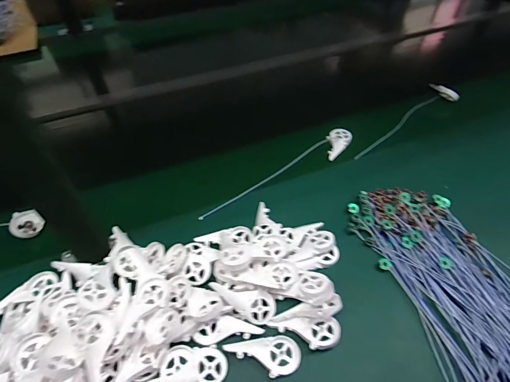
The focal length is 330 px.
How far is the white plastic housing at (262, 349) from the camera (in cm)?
41.5
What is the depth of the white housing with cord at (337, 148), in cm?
64.0
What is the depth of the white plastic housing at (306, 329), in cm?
43.6
